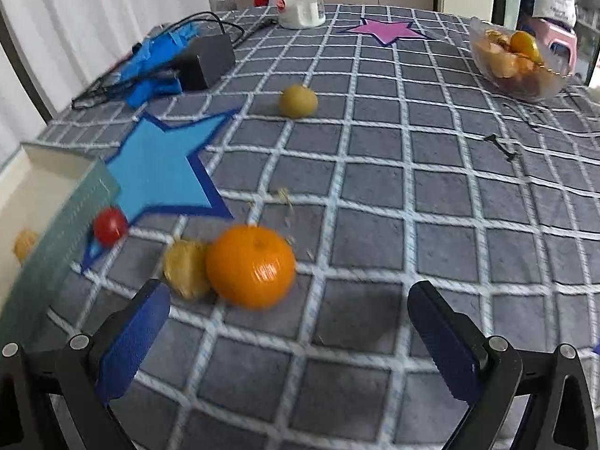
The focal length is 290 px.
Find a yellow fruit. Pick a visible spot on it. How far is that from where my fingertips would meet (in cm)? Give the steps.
Where the fingertips would meet: at (288, 278), depth ≈ 12.9 cm
Yellow fruit: at (298, 102), depth ≈ 19.3 cm
Forward = object depth − fingertip depth = 19.3 − 12.9 = 6.4 cm
Right of the fingertips ≈ 0.7 cm
Down from the fingertips ≈ -10.4 cm
Distance = √(forward² + right² + down²) = √(6.4² + 0.7² + (-10.4)²) = 12.2 cm
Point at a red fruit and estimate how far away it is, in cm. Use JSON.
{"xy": [110, 224], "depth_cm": 14.7}
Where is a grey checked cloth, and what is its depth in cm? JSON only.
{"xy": [324, 388], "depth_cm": 9.5}
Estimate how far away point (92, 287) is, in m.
0.138
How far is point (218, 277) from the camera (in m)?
0.110
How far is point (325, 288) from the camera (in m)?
0.123
